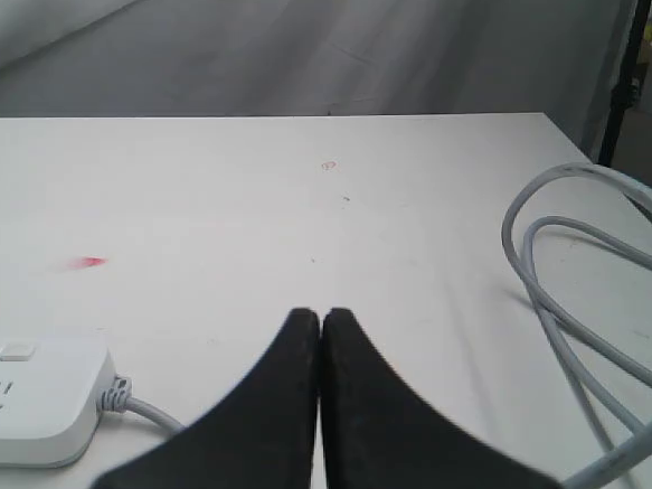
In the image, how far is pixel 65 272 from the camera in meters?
0.418

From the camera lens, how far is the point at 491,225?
483mm

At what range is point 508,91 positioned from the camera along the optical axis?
0.973m

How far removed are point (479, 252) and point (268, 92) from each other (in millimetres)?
599

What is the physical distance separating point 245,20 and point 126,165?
419 millimetres

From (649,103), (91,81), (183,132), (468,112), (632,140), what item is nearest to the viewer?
(183,132)

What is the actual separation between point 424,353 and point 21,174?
0.427 metres

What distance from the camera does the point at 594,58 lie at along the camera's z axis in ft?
3.096

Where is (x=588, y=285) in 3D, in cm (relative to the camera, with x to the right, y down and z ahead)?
(19.6, 3.1, 42.1)

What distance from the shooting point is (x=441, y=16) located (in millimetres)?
893

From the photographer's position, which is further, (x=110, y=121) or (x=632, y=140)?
(x=632, y=140)

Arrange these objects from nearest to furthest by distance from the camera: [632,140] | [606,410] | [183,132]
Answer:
1. [606,410]
2. [183,132]
3. [632,140]

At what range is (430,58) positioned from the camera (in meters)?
0.930

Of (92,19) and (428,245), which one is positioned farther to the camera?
(92,19)

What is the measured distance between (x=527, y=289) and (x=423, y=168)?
20.6cm

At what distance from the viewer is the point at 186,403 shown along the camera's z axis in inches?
12.80

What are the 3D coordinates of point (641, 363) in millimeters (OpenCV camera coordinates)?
(200, 75, 362)

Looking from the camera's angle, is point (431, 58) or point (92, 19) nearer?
point (92, 19)

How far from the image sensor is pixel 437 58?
0.931m

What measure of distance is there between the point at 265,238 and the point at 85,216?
163 mm

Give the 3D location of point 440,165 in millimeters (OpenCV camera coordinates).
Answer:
(118, -83, 573)

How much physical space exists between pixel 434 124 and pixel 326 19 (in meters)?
0.341

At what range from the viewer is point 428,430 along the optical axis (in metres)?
0.071
